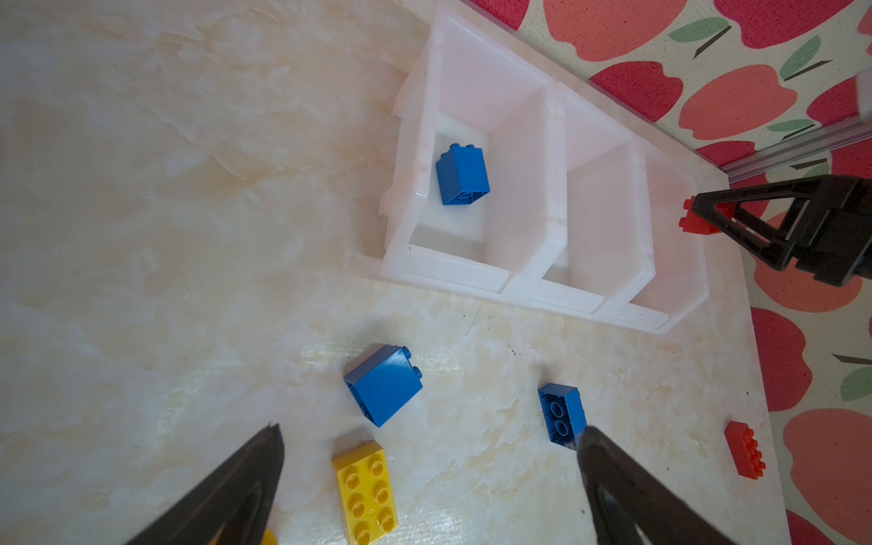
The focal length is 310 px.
To withdraw sideways from the blue brick located at <561, 400>, should the gripper move to the left or to the right? -> Left
Which way across the photo must the blue lego located at <383, 381> be dragged so that it reaches the blue brick located at <561, 400>? Answer right or left. -> Right
The blue brick located at <561, 400>: which way does the yellow lego located at <361, 468> have to move to get there, right or left? -> Right
Picture-wise, does getting the yellow lego located at <361, 468> to the blue lego located at <383, 381> require moving it down or up? -> Up
